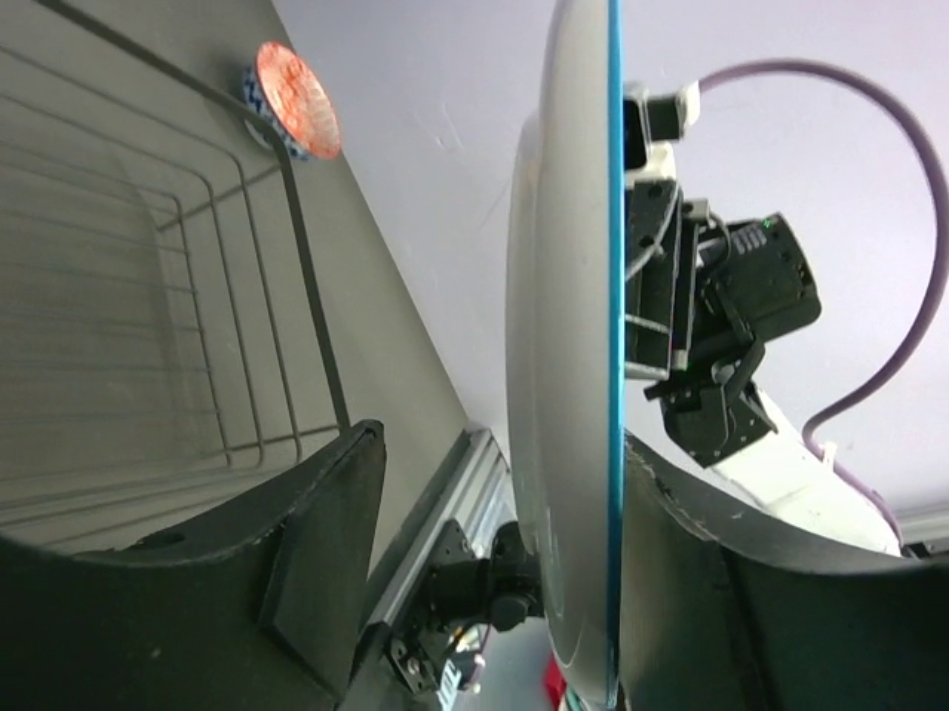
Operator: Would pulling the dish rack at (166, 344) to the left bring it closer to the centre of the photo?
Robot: no
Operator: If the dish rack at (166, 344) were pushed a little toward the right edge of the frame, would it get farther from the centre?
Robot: no
